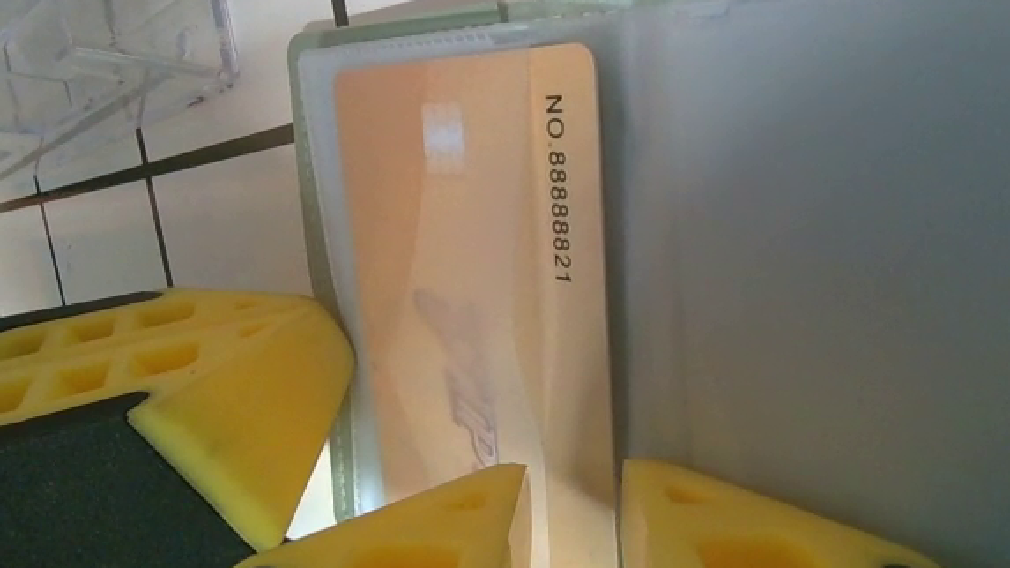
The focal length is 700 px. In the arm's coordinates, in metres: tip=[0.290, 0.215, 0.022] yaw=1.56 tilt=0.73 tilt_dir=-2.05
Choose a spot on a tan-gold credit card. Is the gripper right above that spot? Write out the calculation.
Tan-gold credit card: pixel (471, 150)
Spot straight below the gripper: (599, 485)
Error right in the picture: about -0.020 m
Error up in the picture: about 0.046 m
Picture right, in the arm's axes = (cos(yaw), sin(yaw)) = (cos(1.56), sin(1.56)) = (0.011, 1.000)
Picture up, in the arm's axes = (-sin(yaw), cos(yaw)) = (-1.000, 0.011)
Move = error right * picture right + error up * picture up = -0.020 * (0.011, 1.000) + 0.046 * (-1.000, 0.011) = (-0.046, -0.019) m
New position = tip + move = (0.290, 0.215) + (-0.046, -0.019) = (0.244, 0.196) m
Length of the move = sqrt((-0.046)^2 + (-0.019)^2) = 0.050 m
Lined up (within 0.02 m)? 0.050 >= 0.02, so no
